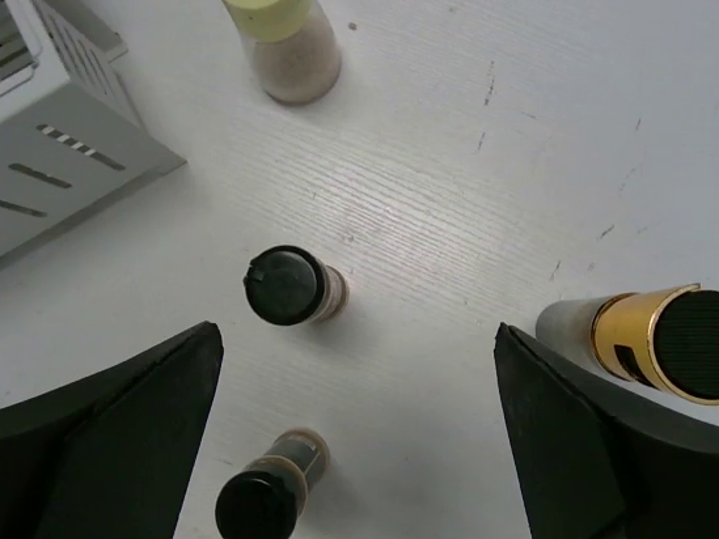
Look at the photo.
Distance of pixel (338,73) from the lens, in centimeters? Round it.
37 centimeters

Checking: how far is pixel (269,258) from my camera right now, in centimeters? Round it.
26 centimeters

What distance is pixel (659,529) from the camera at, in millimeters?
62 millimeters

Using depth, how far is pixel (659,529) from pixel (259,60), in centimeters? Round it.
33 centimeters

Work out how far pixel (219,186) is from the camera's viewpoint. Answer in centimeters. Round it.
38 centimeters

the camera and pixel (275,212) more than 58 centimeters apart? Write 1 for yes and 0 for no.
0

